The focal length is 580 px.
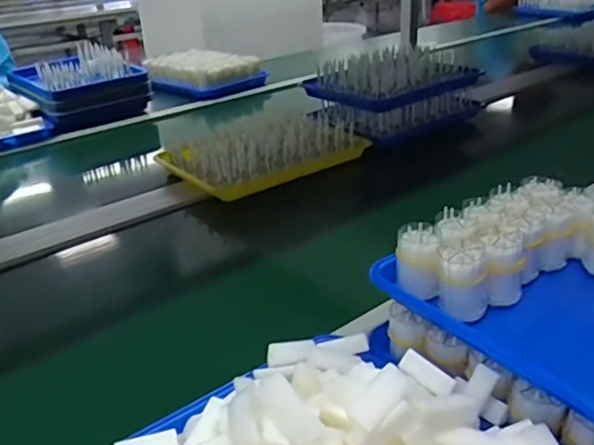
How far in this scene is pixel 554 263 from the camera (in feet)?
1.760

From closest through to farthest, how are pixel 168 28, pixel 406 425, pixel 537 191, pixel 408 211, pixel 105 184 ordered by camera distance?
pixel 406 425 → pixel 537 191 → pixel 408 211 → pixel 105 184 → pixel 168 28

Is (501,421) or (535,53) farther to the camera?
(535,53)

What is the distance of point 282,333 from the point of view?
1.129 m

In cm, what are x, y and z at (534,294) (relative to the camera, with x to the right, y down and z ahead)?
(21.6, 6.6, 52.6)

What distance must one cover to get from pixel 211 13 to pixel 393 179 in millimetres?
1652

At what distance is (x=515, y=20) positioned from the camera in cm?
222.4

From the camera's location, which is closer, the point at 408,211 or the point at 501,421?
the point at 501,421

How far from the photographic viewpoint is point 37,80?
1.252 m

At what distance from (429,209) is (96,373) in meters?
0.738

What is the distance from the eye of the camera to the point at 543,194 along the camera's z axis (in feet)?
1.802

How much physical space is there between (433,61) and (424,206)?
29.8cm

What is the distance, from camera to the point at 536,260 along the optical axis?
0.525m

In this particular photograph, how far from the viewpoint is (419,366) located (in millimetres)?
452

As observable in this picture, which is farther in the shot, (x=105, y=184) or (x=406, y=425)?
(x=105, y=184)

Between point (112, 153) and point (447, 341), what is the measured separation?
3.507ft

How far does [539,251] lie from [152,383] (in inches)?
34.28

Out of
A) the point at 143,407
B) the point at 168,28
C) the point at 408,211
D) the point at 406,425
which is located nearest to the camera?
the point at 406,425

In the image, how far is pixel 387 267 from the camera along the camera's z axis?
52.0 cm

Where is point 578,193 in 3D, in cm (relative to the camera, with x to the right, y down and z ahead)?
(26.7, -2.7, 55.0)

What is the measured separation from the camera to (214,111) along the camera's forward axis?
4.721 feet

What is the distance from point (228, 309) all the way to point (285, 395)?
2.695 ft

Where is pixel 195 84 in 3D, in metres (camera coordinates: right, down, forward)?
(-0.246, -0.335, 1.397)
